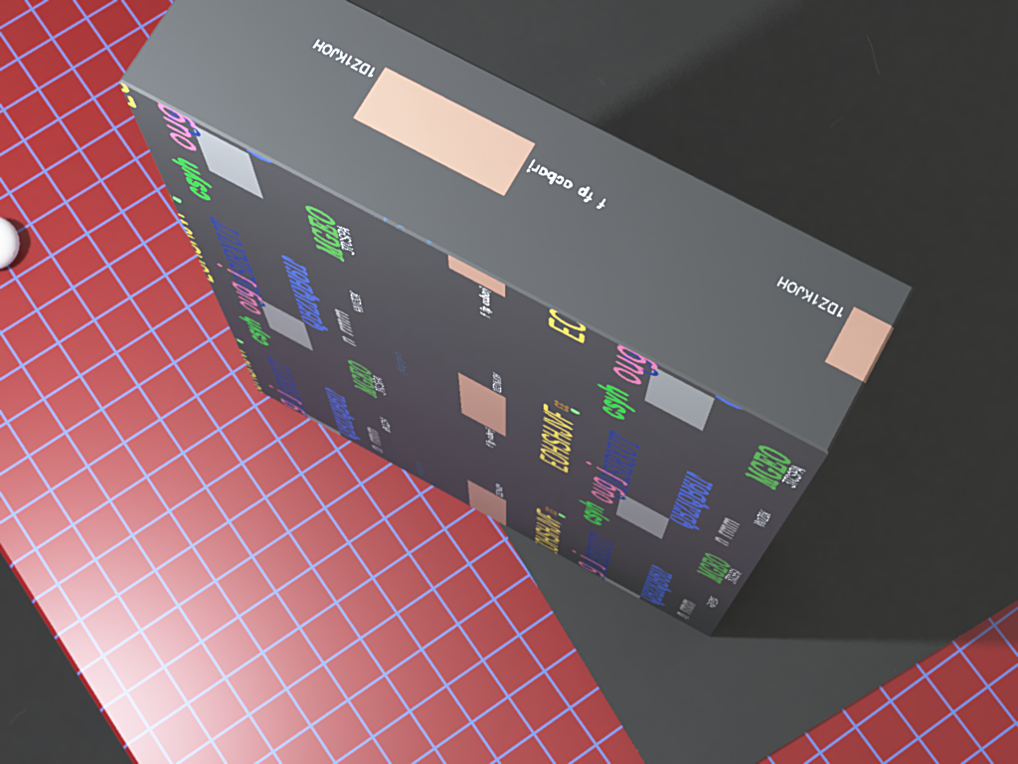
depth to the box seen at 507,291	0.494 m.
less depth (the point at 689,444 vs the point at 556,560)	The point at 689,444.
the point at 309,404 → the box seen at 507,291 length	0.278 m.
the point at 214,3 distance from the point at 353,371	0.186 m.
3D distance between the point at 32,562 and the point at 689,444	0.349 m.
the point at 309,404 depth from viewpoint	0.758 m.
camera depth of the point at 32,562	0.769 m.
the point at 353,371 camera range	0.667 m.
